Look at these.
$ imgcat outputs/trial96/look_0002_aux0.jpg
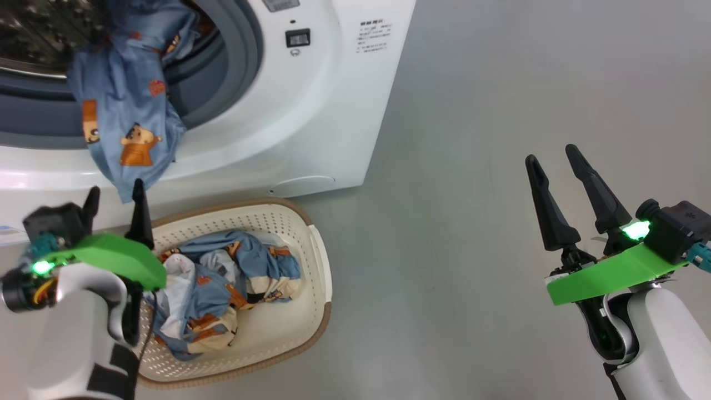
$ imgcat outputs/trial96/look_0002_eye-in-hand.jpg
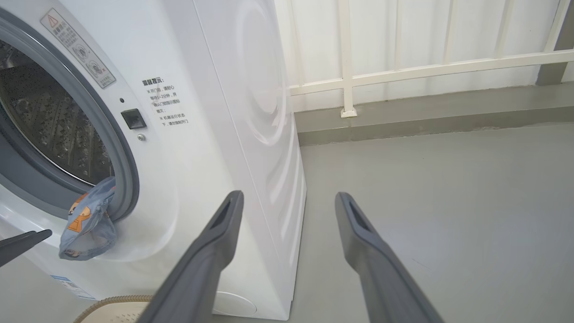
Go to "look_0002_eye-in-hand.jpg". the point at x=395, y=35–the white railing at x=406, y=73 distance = 14.8 cm
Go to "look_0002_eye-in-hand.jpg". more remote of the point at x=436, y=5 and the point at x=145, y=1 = the point at x=436, y=5
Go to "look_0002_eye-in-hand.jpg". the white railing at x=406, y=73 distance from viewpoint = 90.5 cm
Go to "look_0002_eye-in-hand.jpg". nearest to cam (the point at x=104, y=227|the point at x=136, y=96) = the point at x=136, y=96
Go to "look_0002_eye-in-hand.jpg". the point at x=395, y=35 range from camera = 86.2 cm
